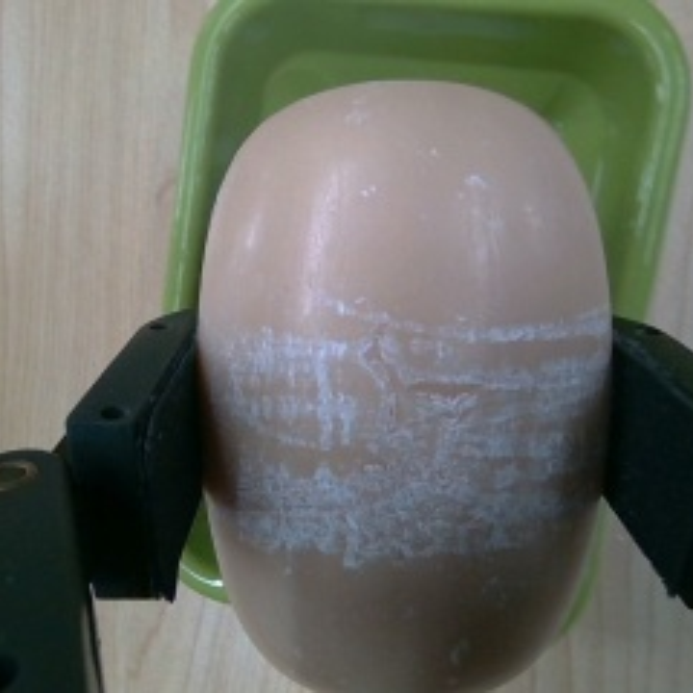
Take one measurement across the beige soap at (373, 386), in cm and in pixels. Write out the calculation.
Real size ≈ 4.8 cm
Edge pixels: (203, 386), (604, 386)
Size in the image = 604 - 203 = 401 px
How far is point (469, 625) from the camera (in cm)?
7.2
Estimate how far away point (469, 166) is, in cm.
6.6
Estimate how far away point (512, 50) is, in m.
0.119
